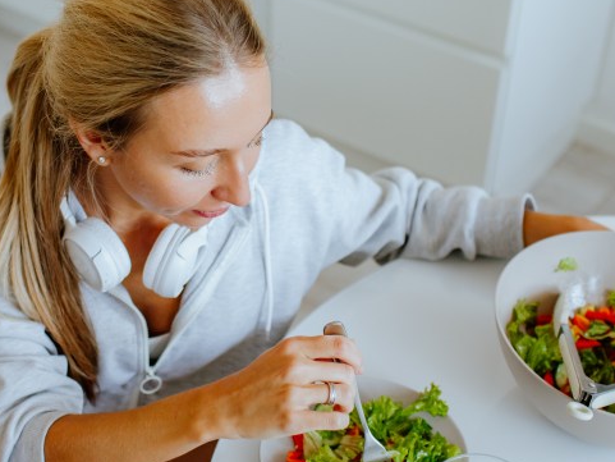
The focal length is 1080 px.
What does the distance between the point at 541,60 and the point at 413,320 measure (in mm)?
1352

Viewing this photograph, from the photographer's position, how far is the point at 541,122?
2570 mm

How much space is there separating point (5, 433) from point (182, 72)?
0.40m

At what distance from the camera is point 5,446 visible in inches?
42.1

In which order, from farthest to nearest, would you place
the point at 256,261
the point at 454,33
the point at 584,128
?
the point at 584,128 → the point at 454,33 → the point at 256,261

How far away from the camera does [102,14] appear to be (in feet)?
3.50

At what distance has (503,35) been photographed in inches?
87.0

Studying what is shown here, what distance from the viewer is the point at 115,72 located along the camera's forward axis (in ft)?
3.46

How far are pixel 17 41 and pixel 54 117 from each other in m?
2.18

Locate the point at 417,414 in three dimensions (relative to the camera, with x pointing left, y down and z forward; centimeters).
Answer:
(-11, 18, 107)

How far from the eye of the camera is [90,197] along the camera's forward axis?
122cm

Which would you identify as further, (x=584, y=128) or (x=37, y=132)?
(x=584, y=128)

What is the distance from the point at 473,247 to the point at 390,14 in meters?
1.19

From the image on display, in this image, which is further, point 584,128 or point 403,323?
point 584,128

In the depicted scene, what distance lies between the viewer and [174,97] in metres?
1.05

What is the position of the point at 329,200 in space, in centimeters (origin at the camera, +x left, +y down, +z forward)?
(-3, -4, 128)

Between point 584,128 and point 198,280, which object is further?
point 584,128

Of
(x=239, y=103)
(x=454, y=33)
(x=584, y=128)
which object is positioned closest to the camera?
(x=239, y=103)

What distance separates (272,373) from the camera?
996mm

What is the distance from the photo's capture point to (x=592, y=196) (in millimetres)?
2646

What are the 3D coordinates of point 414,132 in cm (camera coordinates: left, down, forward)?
(-24, -22, 247)

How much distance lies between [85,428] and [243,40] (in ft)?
1.37

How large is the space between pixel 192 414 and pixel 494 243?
1.40 feet
